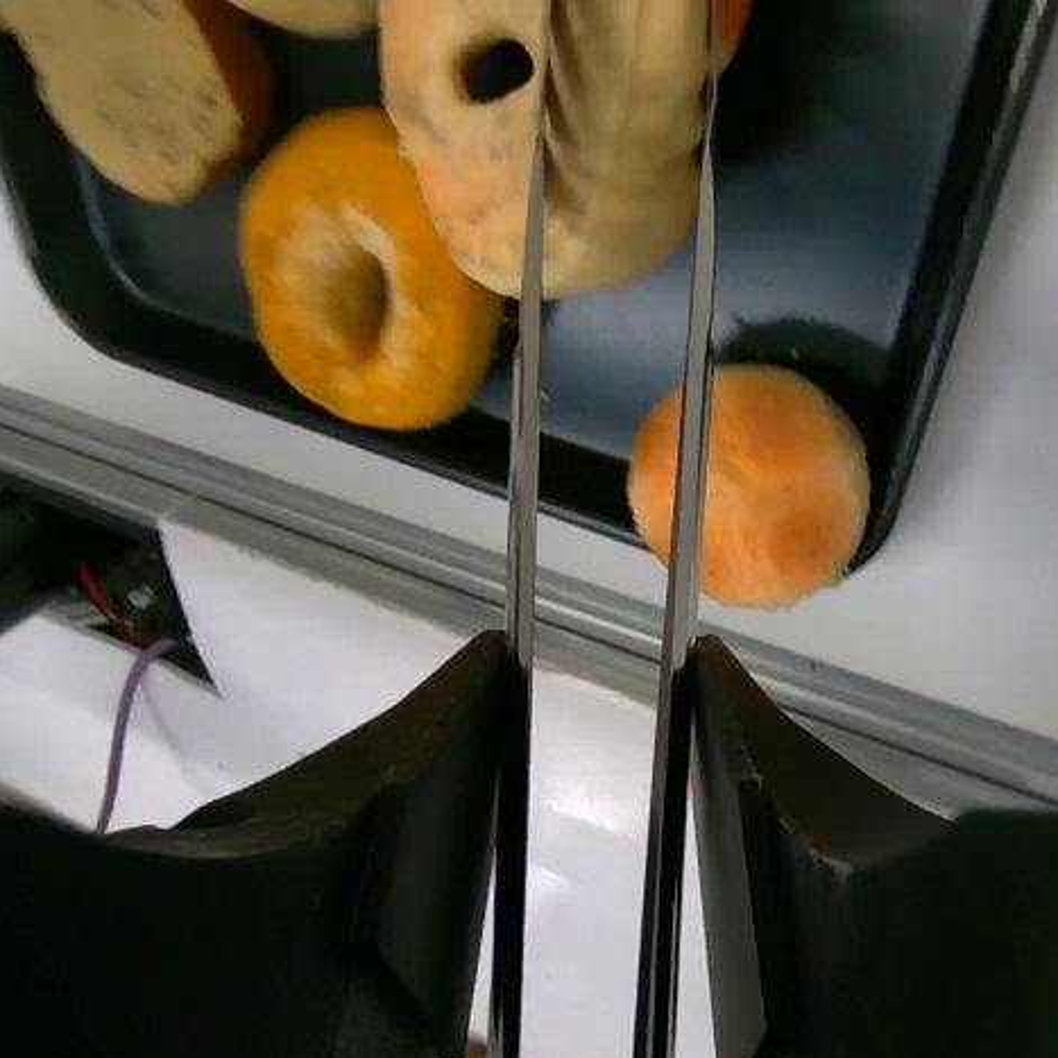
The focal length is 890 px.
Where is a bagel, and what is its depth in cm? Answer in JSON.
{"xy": [374, 327], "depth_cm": 28.1}
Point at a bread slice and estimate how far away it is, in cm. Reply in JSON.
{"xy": [157, 84], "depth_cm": 26.7}
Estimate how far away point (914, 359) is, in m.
0.22
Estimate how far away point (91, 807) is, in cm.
72.3
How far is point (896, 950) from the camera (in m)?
0.04
